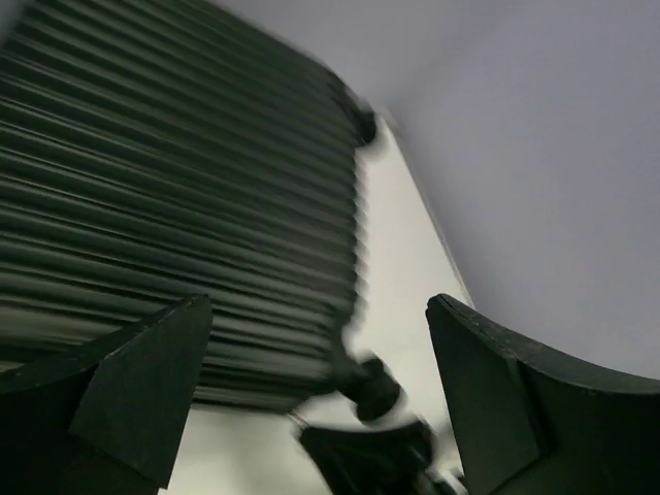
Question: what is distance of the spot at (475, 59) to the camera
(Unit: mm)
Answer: 815

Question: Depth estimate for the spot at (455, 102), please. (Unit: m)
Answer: 0.859

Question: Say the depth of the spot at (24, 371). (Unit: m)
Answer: 0.078

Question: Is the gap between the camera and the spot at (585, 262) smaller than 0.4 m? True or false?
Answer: False

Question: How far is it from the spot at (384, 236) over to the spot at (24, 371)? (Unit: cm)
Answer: 71.3

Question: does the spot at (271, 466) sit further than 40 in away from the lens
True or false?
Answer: False

